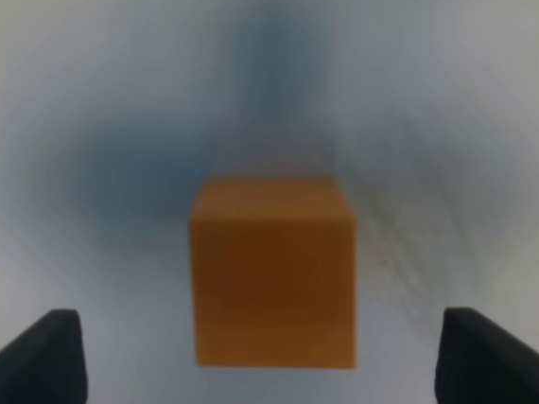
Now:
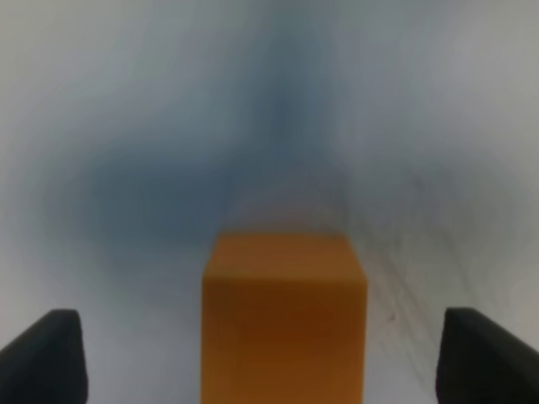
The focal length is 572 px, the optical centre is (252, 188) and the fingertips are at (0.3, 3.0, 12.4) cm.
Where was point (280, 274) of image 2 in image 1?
[267, 215]
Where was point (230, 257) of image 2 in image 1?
[216, 201]
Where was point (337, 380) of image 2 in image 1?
[328, 325]
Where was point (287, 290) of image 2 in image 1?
[274, 232]
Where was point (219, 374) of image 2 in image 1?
[209, 320]
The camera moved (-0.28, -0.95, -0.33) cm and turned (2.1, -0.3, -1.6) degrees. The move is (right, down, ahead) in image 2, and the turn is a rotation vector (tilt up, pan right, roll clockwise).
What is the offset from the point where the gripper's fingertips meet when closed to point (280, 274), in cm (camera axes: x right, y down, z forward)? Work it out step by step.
In image 1: (267, 215)
Lens distortion: small
Corrected for the turn = (267, 215) rotated by (-2.1, 0.3, 1.6) degrees = (269, 237)
Shift in y = 237 − 274 = -37 px
Pixels from centre = 237 − 188 = 49 px
Depth = (focal length × move down − pixels from centre × move ahead) ÷ shift = (572 × (-0.95) − 49 × (-0.33)) ÷ (-37) = (-543.4 − (-16.17)) ÷ (-37) = -527.23 ÷ (-37) = 14.2 cm
Right of the camera = (x − centre x) × depth ÷ focal length = (280 − 252) × 14.2 ÷ 572 = 0.7 cm
Down from the camera = (y − centre y) × depth ÷ focal length = (274 − 188) × 14.2 ÷ 572 = 2.1 cm
From the fingertips = (right, down, depth) − fingertips = (0.7, 2.1, 14.2) − (0.3, 3.0, 12.4) = (0.4, -0.9, 1.8) cm
Would the fingertips close on that exact spot? no
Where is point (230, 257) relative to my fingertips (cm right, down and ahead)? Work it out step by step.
In image 1: (216, 201)
Lens distortion: small
Corrected for the turn = (216, 201) rotated by (-2.1, 0.3, 1.6) degrees = (218, 221)
Shift in y = 221 − 257 = -36 px
Pixels from centre = 221 − 188 = 33 px
Depth = (focal length × move down − pixels from centre × move ahead) ÷ shift = (572 × (-0.95) − 33 × (-0.33)) ÷ (-36) = (-543.4 − (-10.89)) ÷ (-36) = -532.51 ÷ (-36) = 14.8 cm
Right of the camera = (x − centre x) × depth ÷ focal length = (230 − 252) × 14.8 ÷ 572 = -0.6 cm
Down from the camera = (y − centre y) × depth ÷ focal length = (257 − 188) × 14.8 ÷ 572 = 1.8 cm
From the fingertips = (right, down, depth) − fingertips = (-0.6, 1.8, 14.8) − (0.3, 3.0, 12.4) = (-0.9, -1.2, 2.4) cm
Would the fingertips close on that exact spot? no
